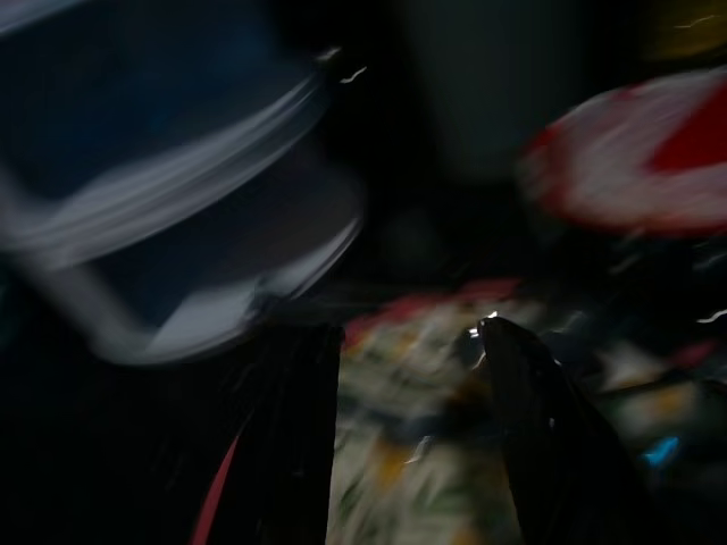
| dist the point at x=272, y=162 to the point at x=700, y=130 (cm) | 23.5 |
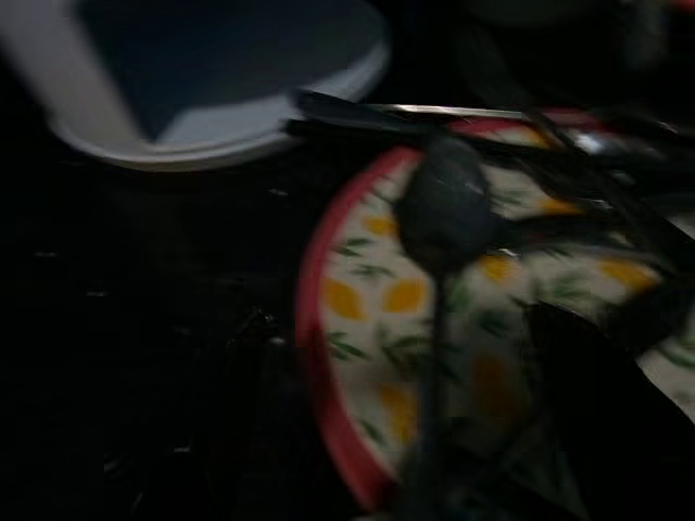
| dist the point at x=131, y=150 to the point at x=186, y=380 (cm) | 20.9 |
